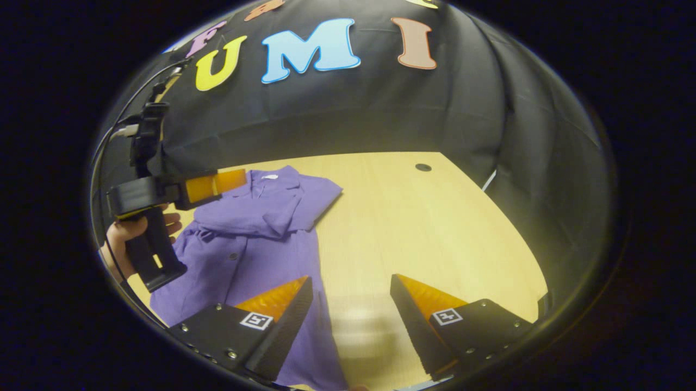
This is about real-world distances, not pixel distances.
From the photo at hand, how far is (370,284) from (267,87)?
0.711m

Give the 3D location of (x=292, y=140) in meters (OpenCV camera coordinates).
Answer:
(-0.210, -0.251, 0.595)

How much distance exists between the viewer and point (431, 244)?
0.282 metres

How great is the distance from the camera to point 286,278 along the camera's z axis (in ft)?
0.781

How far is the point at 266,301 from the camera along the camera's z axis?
0.314 ft

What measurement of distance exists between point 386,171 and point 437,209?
0.707ft

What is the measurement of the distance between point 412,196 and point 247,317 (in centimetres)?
41.2

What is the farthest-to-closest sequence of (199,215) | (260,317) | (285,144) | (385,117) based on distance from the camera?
(285,144)
(385,117)
(199,215)
(260,317)

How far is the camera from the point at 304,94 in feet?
1.559

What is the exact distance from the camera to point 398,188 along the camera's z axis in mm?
437

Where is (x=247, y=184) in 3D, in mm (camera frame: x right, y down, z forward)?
(-309, -54, 469)

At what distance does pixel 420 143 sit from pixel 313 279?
629 mm

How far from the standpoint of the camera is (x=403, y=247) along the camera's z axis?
0.932 ft

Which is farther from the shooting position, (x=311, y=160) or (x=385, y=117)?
(x=311, y=160)

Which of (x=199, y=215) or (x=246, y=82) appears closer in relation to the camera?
(x=199, y=215)

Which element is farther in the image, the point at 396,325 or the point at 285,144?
the point at 285,144

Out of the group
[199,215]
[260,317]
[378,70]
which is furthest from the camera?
[378,70]

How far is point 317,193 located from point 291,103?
0.392m

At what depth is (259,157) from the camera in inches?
24.93

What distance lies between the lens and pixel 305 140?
0.596 meters

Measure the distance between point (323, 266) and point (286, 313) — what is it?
18.4cm

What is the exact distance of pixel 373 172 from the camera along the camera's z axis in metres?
0.514

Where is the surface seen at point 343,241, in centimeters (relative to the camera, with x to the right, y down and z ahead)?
(-1.0, 8.5, 30.7)
